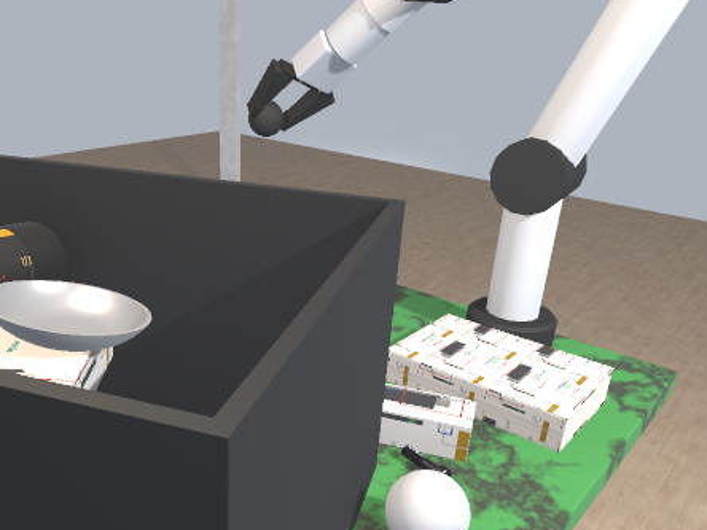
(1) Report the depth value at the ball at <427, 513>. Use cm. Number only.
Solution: 42.8
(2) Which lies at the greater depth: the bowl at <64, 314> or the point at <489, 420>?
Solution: point at <489, 420>
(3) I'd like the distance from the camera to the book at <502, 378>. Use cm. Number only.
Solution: 63.4
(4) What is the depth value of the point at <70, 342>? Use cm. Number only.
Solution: 39.7
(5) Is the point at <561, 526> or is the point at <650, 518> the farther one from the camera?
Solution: point at <650, 518>
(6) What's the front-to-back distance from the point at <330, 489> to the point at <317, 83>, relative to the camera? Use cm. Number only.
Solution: 47.3
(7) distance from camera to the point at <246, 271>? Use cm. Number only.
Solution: 50.5
